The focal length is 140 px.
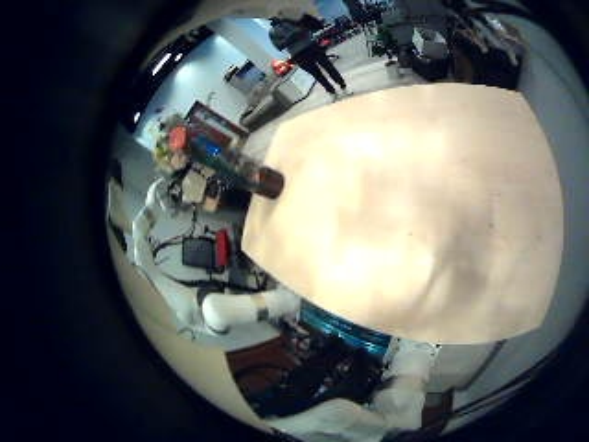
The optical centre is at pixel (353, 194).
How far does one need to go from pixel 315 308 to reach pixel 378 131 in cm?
61.3

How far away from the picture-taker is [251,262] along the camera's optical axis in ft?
5.31

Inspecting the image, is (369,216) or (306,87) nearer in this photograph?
(369,216)

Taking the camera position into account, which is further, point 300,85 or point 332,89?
point 300,85

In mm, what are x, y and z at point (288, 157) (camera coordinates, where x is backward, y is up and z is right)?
(-576, 168, -295)

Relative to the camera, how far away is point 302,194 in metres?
0.46

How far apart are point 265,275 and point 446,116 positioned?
2058 millimetres

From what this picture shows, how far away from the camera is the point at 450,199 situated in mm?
265

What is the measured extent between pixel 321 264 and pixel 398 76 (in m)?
2.23

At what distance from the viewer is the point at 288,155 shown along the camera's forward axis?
581 mm

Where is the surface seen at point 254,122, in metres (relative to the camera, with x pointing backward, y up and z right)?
(-2.795, 1.851, -2.523)

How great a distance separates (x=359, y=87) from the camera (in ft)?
5.57

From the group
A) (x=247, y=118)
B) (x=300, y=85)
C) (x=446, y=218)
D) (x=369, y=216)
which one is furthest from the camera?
(x=247, y=118)

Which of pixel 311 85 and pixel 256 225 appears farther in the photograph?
pixel 311 85

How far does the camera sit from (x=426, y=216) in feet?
0.92

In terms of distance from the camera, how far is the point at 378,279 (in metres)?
0.28

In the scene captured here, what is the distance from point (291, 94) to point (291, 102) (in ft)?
0.64

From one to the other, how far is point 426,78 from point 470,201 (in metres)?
1.80

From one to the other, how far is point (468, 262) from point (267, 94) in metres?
4.40

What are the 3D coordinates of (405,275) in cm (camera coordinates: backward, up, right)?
(-26.0, -17.3, 11.3)

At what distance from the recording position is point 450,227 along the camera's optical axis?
250mm

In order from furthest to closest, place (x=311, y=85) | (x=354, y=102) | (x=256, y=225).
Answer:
(x=311, y=85), (x=256, y=225), (x=354, y=102)

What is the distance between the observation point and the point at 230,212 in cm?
186.0
